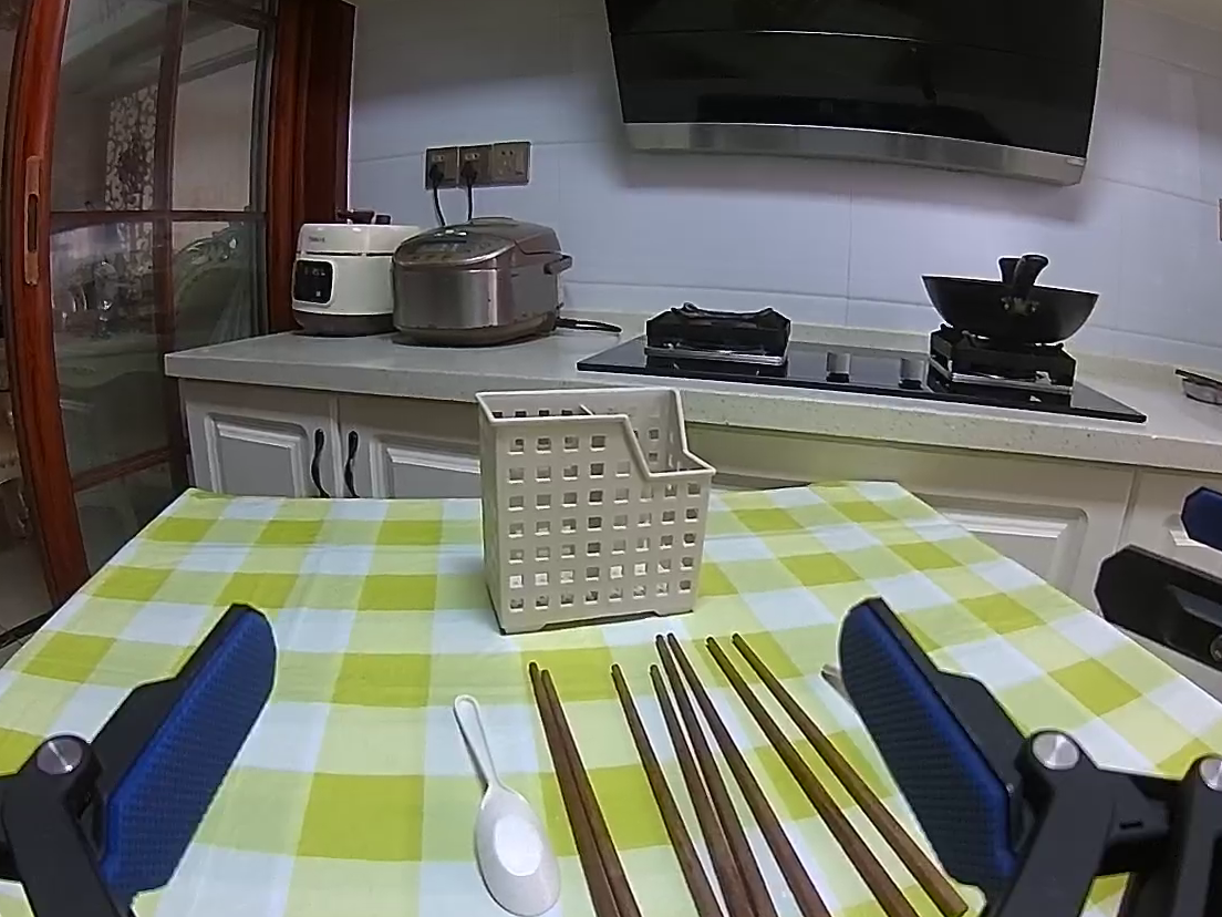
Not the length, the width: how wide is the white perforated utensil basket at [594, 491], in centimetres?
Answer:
about 14.7 cm
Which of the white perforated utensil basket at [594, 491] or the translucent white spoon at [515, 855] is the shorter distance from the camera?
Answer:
the translucent white spoon
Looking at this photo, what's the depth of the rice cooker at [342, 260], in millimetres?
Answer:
about 1247 mm
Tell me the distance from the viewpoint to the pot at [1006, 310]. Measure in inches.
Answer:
about 31.7 in
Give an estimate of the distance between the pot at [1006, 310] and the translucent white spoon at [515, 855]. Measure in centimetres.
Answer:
about 92.0 cm
